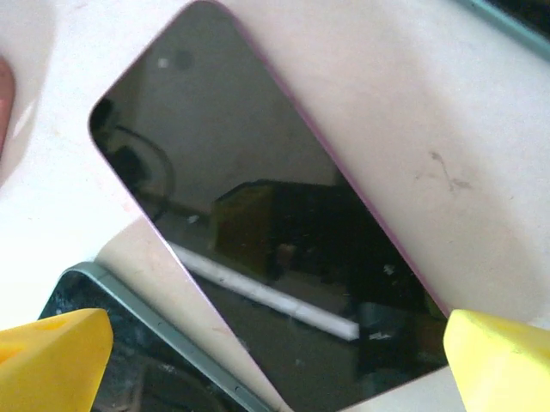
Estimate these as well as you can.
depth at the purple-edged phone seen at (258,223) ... 11.9 cm
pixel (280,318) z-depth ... 12.4 cm
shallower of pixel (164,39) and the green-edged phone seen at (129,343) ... pixel (164,39)
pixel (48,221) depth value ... 15.3 cm
